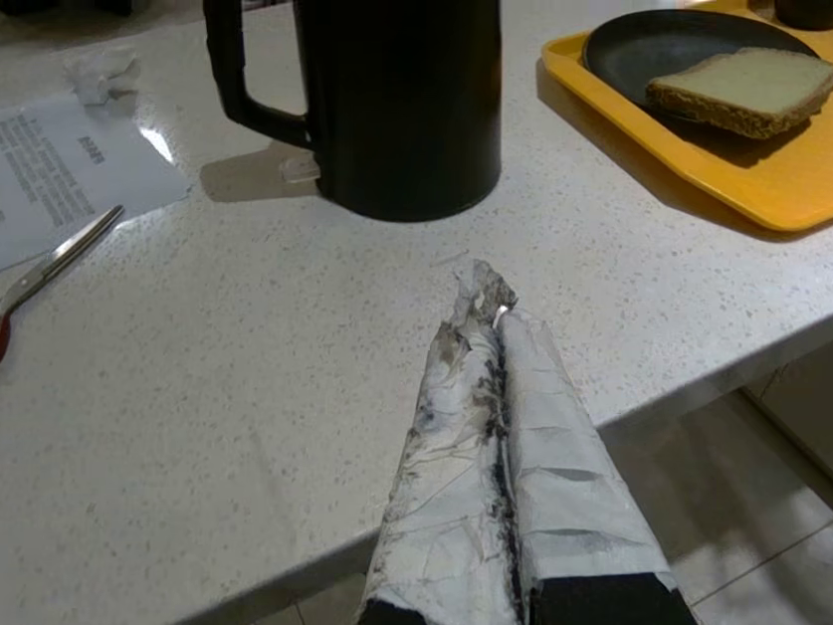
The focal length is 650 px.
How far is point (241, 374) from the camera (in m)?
0.363
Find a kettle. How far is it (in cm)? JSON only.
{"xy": [396, 127], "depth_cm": 39.7}
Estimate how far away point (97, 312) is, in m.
0.395
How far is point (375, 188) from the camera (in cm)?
43.1
